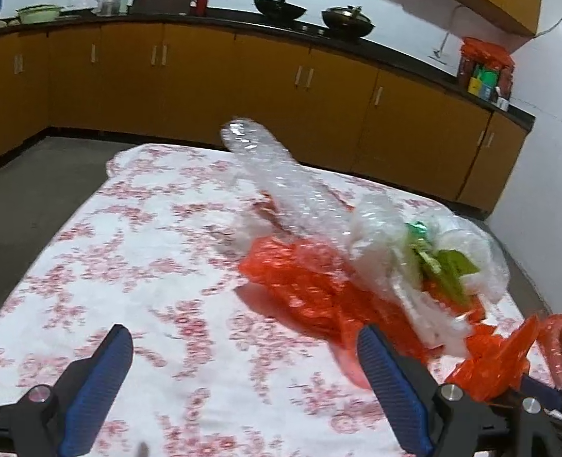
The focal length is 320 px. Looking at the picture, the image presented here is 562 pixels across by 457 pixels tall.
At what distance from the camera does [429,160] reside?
5.695 feet

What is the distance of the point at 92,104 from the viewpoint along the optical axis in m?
1.480

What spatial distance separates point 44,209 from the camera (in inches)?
40.12

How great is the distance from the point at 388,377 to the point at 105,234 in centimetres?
27.6

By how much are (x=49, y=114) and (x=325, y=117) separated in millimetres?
1647

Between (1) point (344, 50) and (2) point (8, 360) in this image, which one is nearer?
(2) point (8, 360)

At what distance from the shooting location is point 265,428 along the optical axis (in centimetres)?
16.2

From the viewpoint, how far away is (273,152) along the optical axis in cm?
27.1

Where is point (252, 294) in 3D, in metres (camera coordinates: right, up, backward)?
(-0.023, -0.054, -0.256)

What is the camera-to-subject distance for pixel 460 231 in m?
0.229

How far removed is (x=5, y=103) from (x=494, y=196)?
9.917 feet

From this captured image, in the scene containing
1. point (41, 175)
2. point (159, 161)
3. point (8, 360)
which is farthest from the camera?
point (41, 175)

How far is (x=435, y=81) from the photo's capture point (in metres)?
1.473

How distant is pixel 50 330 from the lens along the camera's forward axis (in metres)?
0.170

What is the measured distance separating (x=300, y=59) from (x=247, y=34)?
28.9 cm

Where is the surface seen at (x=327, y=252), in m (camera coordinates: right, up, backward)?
(0.034, -0.018, -0.231)

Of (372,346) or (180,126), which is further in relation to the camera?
(180,126)

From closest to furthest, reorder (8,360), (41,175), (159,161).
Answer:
(8,360)
(159,161)
(41,175)

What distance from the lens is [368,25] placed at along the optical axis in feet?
4.874

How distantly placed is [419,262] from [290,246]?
9.6 centimetres

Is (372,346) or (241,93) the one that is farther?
(241,93)

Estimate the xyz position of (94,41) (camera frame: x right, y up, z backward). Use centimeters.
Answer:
(-97.4, 104.4, -128.0)

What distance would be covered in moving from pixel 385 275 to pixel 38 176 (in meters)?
1.620
